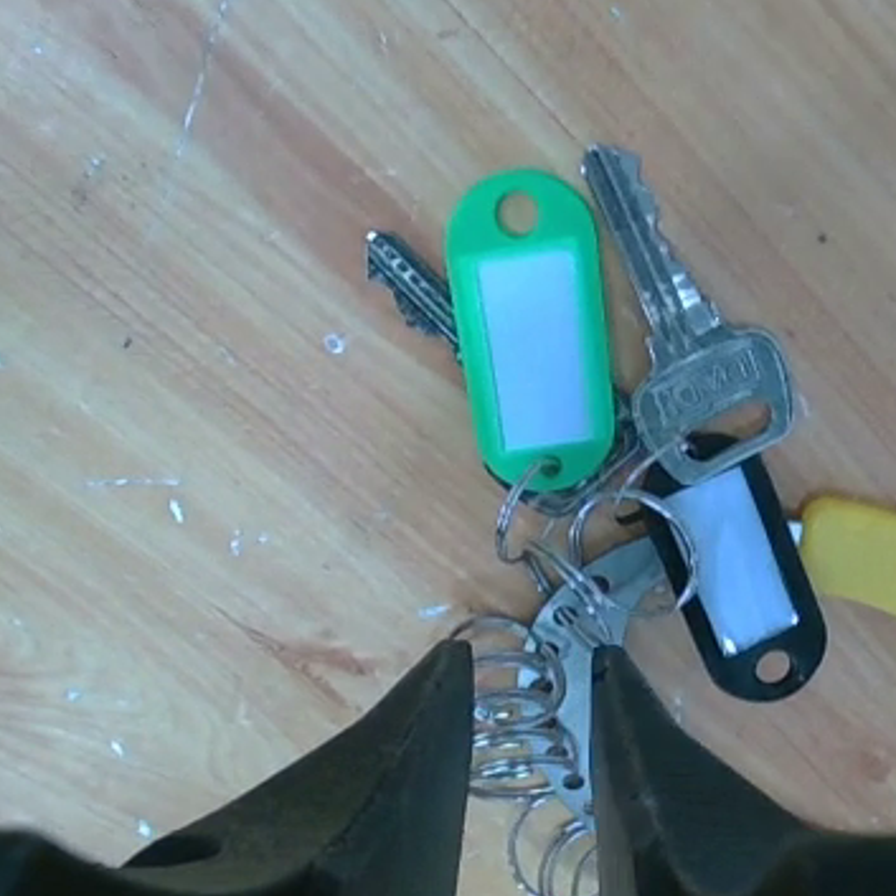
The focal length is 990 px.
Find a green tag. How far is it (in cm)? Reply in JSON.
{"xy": [519, 242], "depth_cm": 14.0}
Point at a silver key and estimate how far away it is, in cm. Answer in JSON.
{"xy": [717, 366], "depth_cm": 15.3}
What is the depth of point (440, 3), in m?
0.13
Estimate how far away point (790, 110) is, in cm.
13.7
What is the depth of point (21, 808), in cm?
19.2
